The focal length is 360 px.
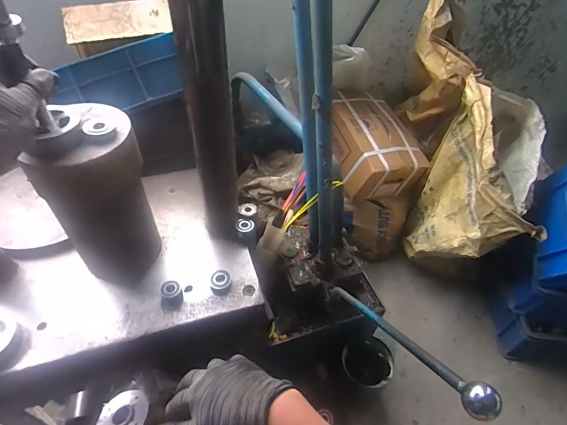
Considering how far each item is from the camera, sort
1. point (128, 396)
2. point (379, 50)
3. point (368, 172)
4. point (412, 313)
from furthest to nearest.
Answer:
point (379, 50)
point (412, 313)
point (368, 172)
point (128, 396)

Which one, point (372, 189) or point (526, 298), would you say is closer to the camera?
point (526, 298)

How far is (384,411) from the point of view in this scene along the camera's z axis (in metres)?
0.90

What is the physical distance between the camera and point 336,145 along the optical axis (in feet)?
3.75

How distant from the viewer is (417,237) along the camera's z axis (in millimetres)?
1101

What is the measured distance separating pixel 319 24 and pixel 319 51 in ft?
0.11

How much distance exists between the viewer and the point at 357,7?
1120mm

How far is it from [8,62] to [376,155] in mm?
865

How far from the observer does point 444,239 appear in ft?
3.21

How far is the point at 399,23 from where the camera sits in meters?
1.21

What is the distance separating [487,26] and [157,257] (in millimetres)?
1464

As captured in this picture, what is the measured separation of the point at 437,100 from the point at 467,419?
841 millimetres

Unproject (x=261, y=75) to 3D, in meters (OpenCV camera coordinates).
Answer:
(-0.073, -0.451, 1.169)

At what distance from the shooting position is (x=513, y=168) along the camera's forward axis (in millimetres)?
923

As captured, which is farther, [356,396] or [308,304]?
[356,396]

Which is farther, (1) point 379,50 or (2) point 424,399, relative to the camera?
(1) point 379,50

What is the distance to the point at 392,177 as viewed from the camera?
1.08 meters

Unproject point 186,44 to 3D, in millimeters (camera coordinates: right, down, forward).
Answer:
(-120, -207, 439)

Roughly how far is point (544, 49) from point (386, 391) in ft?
5.22

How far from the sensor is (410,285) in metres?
1.17

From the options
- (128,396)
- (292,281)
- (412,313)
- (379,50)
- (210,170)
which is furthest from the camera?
(379,50)

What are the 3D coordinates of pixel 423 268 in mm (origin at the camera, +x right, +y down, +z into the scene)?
(462, 186, 1172)

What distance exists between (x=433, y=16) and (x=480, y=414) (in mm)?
952
